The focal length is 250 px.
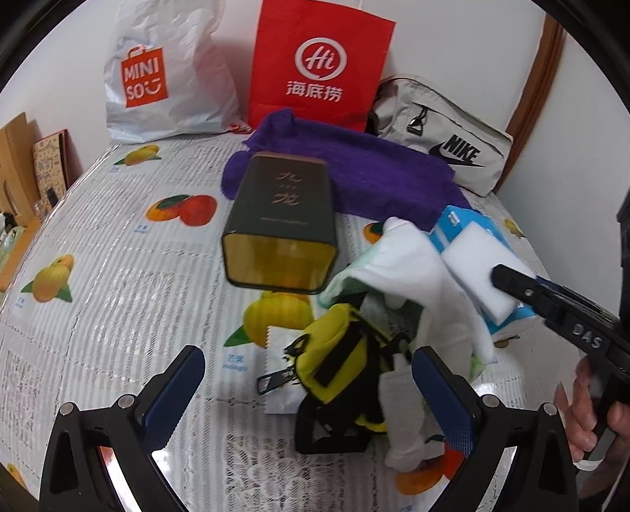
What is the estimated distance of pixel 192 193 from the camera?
0.262m

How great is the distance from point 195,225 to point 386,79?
0.464 m

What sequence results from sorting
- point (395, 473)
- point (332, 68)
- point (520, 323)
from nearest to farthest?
point (395, 473)
point (520, 323)
point (332, 68)

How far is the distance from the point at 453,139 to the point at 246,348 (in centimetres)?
50.3

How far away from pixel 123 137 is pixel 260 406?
47.8 cm

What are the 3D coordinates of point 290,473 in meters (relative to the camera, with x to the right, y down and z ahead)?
(-0.015, 0.134, 0.110)

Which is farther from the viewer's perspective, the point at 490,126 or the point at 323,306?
the point at 490,126

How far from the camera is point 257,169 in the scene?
0.204 m

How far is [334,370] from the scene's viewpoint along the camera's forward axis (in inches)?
5.65

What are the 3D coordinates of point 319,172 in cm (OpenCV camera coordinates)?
(0.4, -7.7, 22.0)

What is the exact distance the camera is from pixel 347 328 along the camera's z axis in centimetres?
16.1

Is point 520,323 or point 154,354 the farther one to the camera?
point 520,323

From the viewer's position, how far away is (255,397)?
141 millimetres

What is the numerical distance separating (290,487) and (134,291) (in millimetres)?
190

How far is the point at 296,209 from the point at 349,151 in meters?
0.290

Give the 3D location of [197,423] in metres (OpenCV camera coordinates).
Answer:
(-0.075, 0.105, 0.119)

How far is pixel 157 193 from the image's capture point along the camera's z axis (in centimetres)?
25.1

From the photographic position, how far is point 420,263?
144 mm

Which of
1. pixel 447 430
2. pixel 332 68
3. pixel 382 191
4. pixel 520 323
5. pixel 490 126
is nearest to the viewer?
pixel 447 430

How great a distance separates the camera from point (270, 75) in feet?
1.127

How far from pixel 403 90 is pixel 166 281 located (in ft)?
1.623

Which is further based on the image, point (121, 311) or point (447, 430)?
point (121, 311)

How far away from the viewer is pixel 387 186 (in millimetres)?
351
